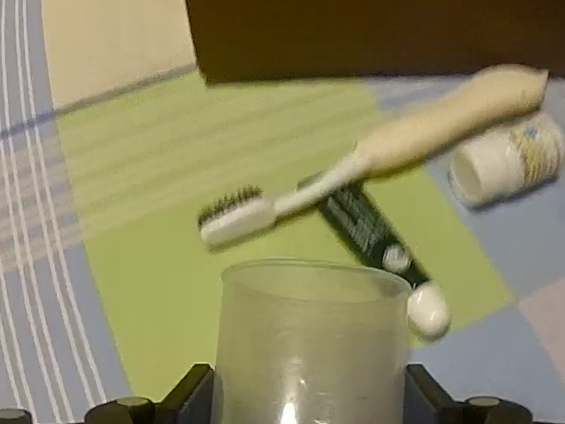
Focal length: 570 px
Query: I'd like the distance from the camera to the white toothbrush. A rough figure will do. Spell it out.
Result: twenty-four centimetres
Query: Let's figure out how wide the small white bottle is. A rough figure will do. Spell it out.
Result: three centimetres
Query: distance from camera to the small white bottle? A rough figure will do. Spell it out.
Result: twenty-two centimetres
